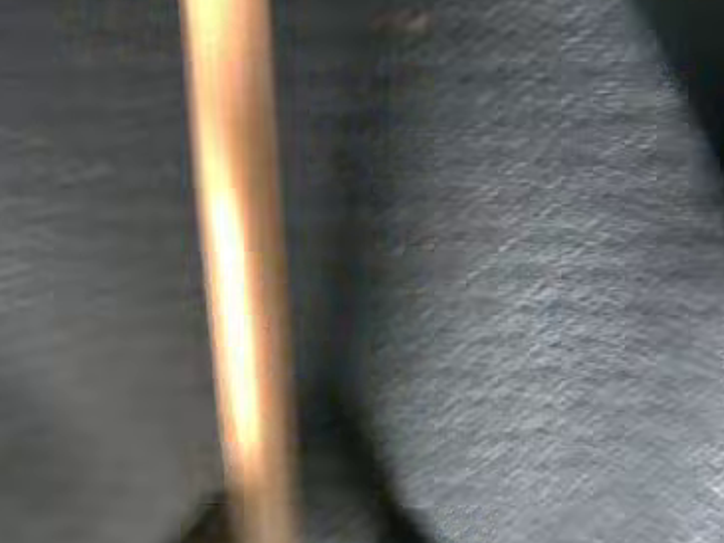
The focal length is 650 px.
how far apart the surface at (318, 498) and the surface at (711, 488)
approximately 5.6 centimeters

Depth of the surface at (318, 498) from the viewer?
approximately 9.7 centimeters

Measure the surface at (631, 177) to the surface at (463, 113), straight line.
approximately 2.1 centimeters

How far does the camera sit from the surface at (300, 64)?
approximately 7.7 centimeters

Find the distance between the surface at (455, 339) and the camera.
approximately 9.0 centimeters

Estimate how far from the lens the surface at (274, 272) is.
approximately 8.5 centimeters

